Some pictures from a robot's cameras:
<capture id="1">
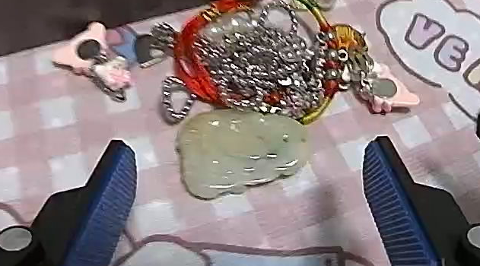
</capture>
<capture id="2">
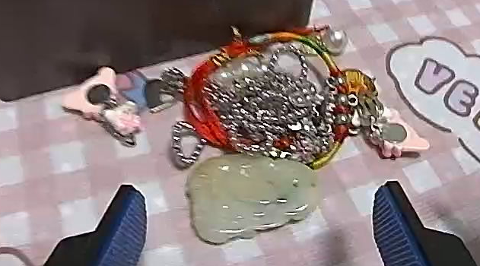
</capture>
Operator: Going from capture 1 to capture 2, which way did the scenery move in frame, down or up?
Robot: Down.
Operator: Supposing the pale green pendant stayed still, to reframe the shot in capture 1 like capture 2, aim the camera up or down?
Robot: Up.
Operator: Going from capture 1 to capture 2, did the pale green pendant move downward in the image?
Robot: Yes.
